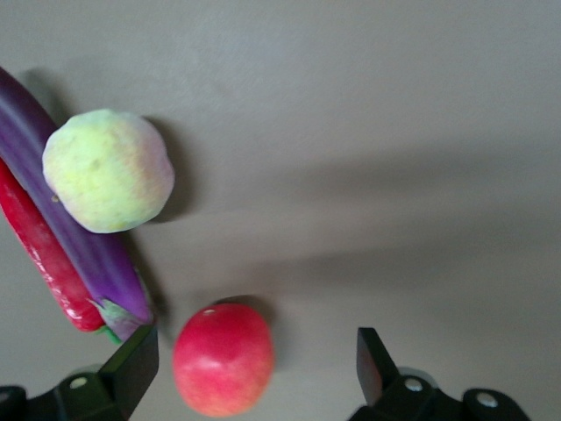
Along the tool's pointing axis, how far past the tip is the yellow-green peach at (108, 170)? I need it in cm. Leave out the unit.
3.9
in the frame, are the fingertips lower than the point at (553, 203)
yes
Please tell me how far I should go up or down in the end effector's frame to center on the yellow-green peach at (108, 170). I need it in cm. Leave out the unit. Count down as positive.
-7.9
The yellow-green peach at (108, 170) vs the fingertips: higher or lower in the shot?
higher
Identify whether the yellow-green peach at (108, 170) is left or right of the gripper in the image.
left
